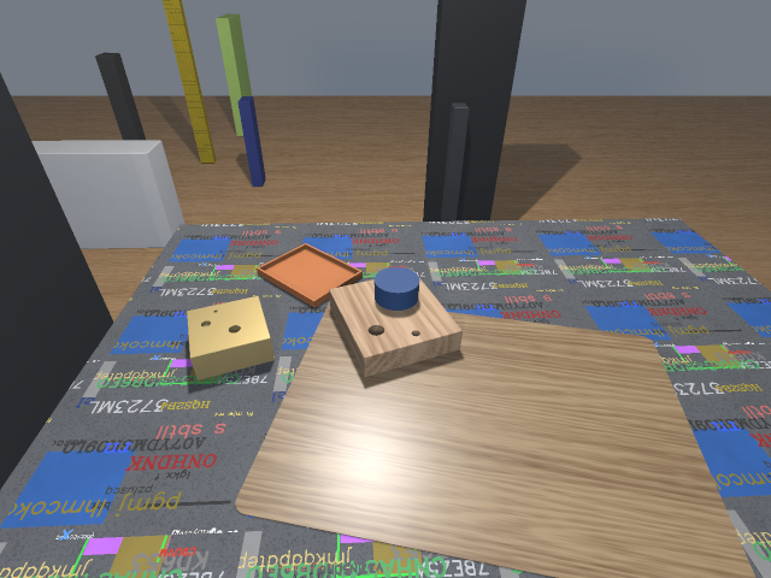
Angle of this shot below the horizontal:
36°
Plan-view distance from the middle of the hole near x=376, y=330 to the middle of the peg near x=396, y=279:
6.4cm
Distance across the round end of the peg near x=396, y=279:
5.2cm
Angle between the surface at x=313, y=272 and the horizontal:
0°
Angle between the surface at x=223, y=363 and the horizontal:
90°
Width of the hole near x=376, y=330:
1.8cm
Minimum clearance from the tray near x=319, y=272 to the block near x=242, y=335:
5.3cm
